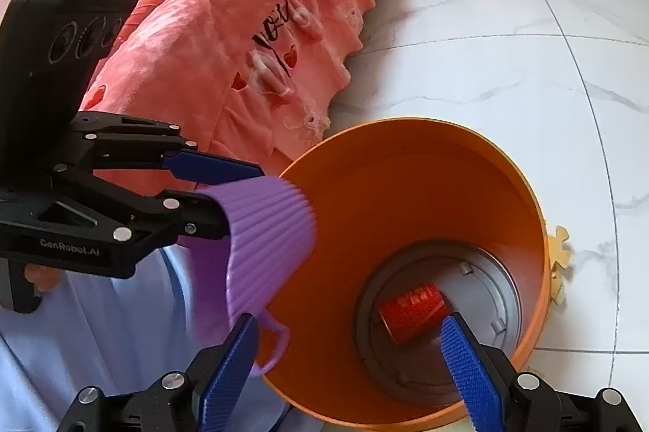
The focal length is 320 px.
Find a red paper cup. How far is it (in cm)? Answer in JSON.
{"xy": [408, 315], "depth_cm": 40.8}
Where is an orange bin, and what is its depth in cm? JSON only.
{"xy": [385, 186], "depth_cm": 31.5}
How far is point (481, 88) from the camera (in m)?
0.634
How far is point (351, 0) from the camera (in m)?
0.727
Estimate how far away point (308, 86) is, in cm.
62.6
